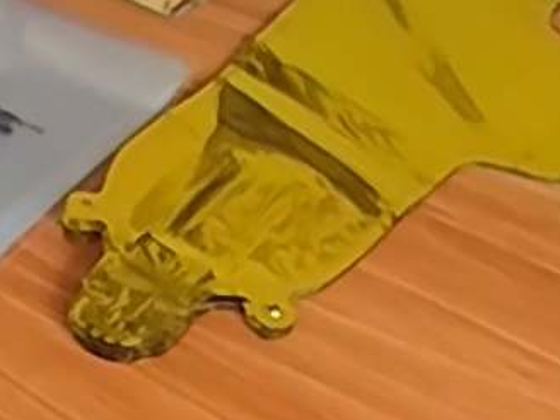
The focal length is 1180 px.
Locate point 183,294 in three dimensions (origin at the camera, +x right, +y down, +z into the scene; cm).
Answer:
(-3.7, 3.2, 45.0)

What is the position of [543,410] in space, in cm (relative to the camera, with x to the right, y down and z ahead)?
(9.0, 6.9, 41.5)

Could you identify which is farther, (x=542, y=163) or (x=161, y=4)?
(x=161, y=4)

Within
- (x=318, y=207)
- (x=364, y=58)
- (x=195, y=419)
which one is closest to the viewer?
(x=195, y=419)

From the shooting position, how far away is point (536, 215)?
483 millimetres

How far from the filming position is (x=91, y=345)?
17.11 inches

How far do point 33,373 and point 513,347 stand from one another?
0.17 meters

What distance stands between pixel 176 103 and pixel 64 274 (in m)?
0.11

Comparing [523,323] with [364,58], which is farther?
[364,58]

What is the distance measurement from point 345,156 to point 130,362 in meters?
0.14

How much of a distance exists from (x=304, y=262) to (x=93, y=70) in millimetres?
149

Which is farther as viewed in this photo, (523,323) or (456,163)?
(456,163)

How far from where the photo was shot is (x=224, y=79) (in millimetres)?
540

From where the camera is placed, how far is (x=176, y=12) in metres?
0.59

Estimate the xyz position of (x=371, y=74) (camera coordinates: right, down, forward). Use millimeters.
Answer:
(42, -63, 546)

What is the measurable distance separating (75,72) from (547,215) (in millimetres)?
221

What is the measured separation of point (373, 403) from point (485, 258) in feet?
0.28

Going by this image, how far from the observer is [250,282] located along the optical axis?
45.5cm

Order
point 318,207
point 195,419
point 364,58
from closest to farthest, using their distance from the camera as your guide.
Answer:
point 195,419, point 318,207, point 364,58

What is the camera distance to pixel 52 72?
544mm

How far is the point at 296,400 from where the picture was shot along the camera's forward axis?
0.42 m

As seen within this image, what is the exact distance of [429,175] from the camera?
50.0 cm

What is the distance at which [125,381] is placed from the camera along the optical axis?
16.84 inches
